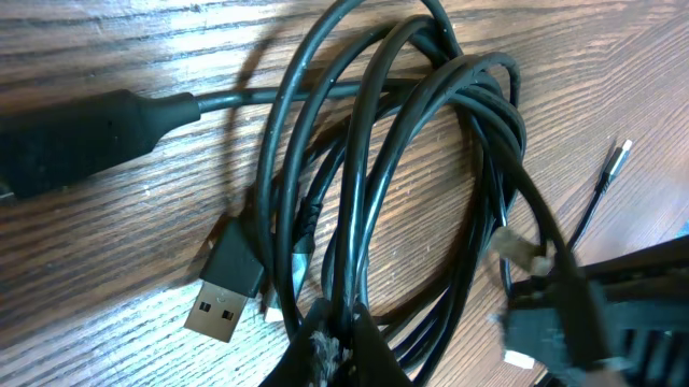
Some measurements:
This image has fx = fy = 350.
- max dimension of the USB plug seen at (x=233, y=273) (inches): 1
